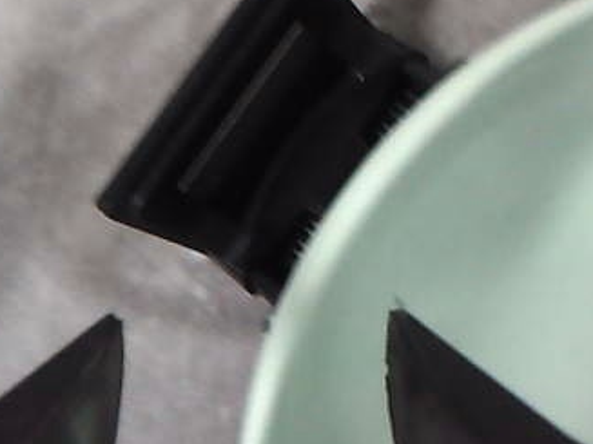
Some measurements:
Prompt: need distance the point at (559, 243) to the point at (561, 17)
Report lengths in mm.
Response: 59

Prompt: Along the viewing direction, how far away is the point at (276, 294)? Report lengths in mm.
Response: 327

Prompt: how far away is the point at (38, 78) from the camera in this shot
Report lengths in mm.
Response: 412

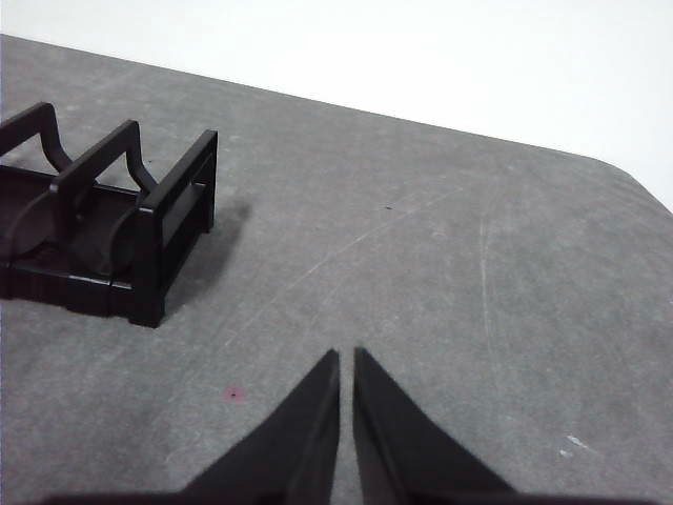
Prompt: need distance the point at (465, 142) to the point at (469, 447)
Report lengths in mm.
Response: 508

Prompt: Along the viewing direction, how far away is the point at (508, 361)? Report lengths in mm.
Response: 313

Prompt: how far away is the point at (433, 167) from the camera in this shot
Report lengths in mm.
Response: 569

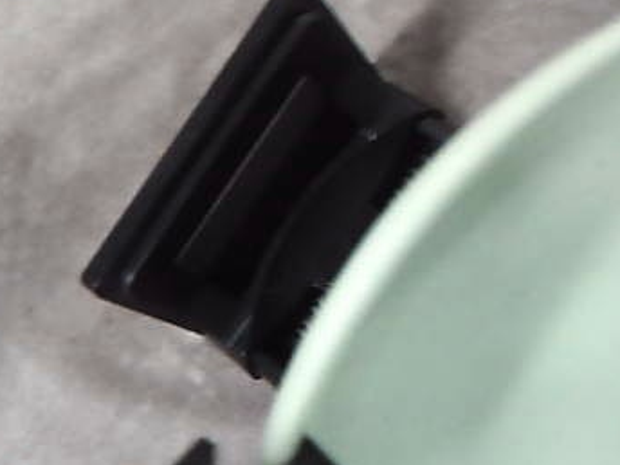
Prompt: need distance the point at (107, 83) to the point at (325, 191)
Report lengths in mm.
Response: 129

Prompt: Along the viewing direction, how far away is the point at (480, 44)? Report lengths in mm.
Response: 307

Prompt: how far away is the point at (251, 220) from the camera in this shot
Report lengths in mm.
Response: 282

